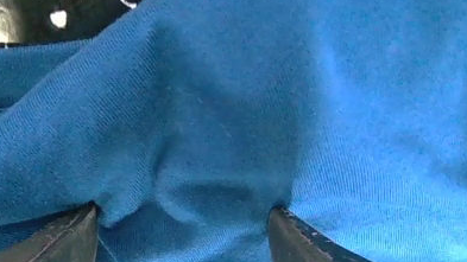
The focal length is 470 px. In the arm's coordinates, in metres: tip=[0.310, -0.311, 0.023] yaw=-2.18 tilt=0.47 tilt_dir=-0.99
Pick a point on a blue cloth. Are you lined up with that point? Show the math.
Blue cloth: at (354, 70)
Spot straight below the gripper: (180, 218)
Error right in the image ≈ 0.045 m
Error up in the image ≈ 0.049 m
Image right, in the arm's axes = (cos(yaw), sin(yaw)) = (cos(-2.18), sin(-2.18)) = (-0.572, -0.820)
Image up, in the arm's axes = (-sin(yaw), cos(yaw)) = (0.820, -0.572)
Move = error right × image right + error up × image up = 0.045 × (-0.572, -0.820) + 0.049 × (0.820, -0.572) = (0.014, -0.065) m
Target = tip + move = (0.310, -0.311) + (0.014, -0.065) = (0.324, -0.376) m
Distance to move = √(0.014² + (-0.065)²) = 0.066 m
Lined up (within 0.02 m)? 0.066 ≥ 0.02, so no
